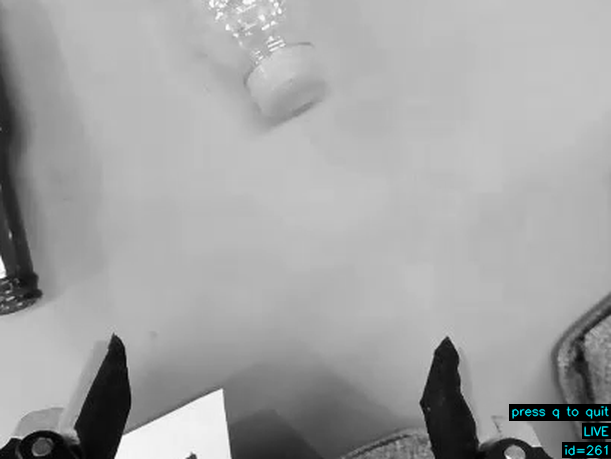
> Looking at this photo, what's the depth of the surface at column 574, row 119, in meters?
0.244 metres
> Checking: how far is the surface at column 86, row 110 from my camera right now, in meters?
0.252 metres
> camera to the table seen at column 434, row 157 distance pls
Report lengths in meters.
0.245 metres
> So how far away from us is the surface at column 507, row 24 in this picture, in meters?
0.249 metres
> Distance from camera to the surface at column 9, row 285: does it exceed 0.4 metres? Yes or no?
No
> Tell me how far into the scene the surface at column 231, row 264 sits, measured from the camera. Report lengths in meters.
0.243 metres
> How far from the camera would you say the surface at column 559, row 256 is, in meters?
0.239 metres
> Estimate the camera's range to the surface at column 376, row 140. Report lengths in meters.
0.246 metres
